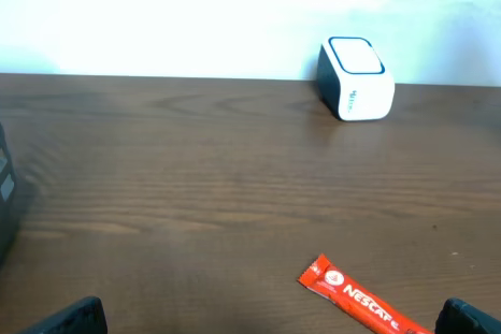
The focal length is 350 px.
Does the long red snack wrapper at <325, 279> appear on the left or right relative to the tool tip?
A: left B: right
B

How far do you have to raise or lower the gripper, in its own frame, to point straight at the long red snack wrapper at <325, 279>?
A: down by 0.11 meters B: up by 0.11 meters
A

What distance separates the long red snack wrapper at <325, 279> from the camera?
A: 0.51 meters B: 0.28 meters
B

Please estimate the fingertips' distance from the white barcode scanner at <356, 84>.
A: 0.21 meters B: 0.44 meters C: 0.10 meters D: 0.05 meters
B

